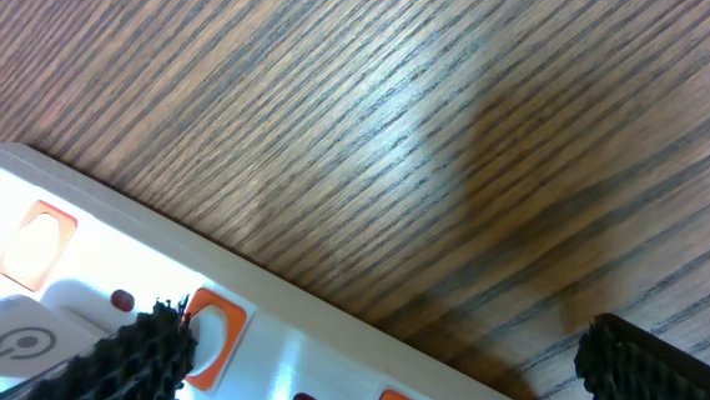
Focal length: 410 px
For a straight-on approach to the socket located at (288,338), what lateral and vertical repositioning does the gripper need first? -> You'd go 2.6 centimetres left and 0.4 centimetres down.
How far do the fingertips need to slide left or right to match up with the orange switch located at (213,329)? -> Something like 4.5 centimetres left.
